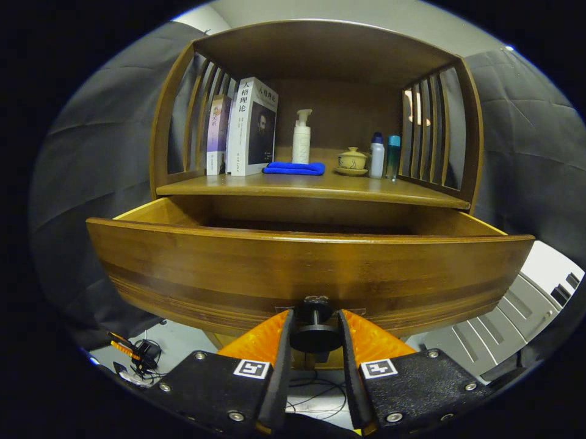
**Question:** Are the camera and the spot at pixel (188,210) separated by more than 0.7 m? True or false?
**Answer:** False.

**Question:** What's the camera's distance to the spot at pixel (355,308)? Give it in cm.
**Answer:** 13.9 cm.

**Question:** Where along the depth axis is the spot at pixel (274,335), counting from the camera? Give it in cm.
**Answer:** 9.9 cm.

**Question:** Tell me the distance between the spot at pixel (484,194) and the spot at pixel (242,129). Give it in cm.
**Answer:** 120.1 cm.

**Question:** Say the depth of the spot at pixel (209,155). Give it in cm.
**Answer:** 42.3 cm.

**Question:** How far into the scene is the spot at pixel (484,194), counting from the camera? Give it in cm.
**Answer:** 70.6 cm.

